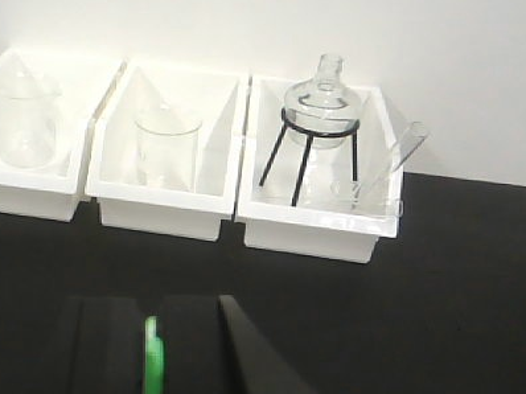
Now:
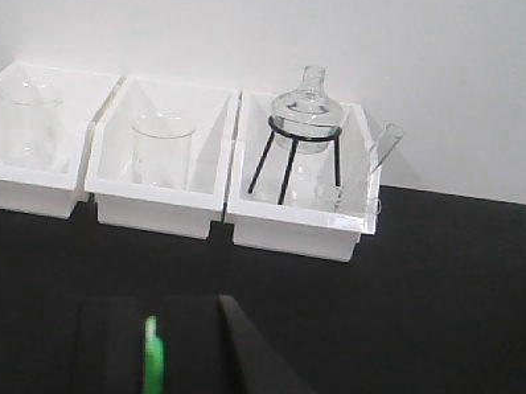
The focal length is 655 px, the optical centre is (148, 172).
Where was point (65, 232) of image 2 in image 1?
[66, 234]
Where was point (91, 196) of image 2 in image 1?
[93, 199]
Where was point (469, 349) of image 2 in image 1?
[499, 363]
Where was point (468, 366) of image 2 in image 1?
[498, 383]
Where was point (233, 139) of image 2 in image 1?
[243, 134]
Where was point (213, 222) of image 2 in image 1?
[223, 221]
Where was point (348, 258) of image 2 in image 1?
[367, 259]
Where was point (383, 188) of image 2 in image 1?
[407, 176]
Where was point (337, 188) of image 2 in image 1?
[355, 183]
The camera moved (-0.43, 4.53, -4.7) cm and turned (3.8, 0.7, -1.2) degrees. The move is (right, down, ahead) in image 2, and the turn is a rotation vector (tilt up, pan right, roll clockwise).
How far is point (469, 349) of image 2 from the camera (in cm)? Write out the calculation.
In image 1: (499, 363)
Lens distortion: small
With the camera's turn undone = (499, 363) rotated by (-3.8, -0.7, 1.2) degrees = (492, 417)
Shift in y = 417 - 349 = 68 px
Pixels from centre = 417 - 172 = 245 px
Depth = (focal length · move down - pixels from centre · move ahead) / shift = (655 · 4.53 - 245 · (-4.7)) / 68 = (2967.15 - (-1151.5)) / 68 = 4118.65 / 68 = 60.6 cm
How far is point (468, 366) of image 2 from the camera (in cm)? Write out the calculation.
In image 1: (498, 383)
Lens distortion: small
With the camera's turn undone = (498, 383) rotated by (-3.8, -0.7, 1.2) degrees = (491, 438)
Shift in y = 438 - 366 = 72 px
Pixels from centre = 438 - 172 = 266 px
Depth = (focal length · move down - pixels from centre · move ahead) / shift = (655 · 4.53 - 266 · (-4.7)) / 72 = (2967.15 - (-1250.2)) / 72 = 4217.35 / 72 = 58.6 cm
